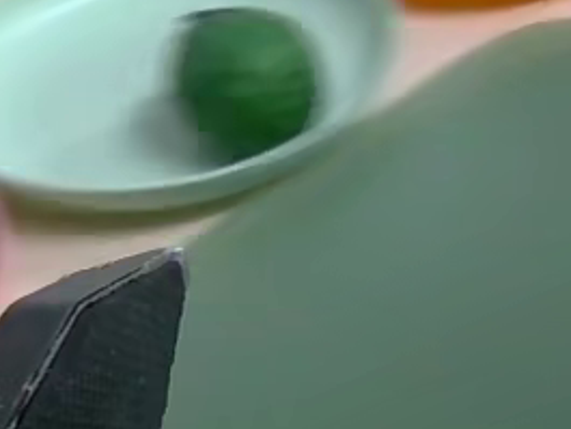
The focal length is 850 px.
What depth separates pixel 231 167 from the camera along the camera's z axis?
302 millimetres

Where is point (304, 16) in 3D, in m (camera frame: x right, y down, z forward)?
(0.010, -0.093, 0.400)

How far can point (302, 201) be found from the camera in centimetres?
30.4

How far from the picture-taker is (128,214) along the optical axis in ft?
1.028

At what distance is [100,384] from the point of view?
7.9 centimetres

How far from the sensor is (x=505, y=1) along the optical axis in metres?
0.401

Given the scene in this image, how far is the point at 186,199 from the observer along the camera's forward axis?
12.01 inches

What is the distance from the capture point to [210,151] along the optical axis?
0.331 m

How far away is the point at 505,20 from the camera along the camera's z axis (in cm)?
38.7

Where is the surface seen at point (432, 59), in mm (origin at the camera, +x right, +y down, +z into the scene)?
(64, -68, 368)

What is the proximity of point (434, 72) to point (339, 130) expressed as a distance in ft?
0.203

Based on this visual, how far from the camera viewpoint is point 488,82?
0.347 metres

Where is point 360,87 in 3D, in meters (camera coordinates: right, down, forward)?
(0.032, -0.053, 0.350)
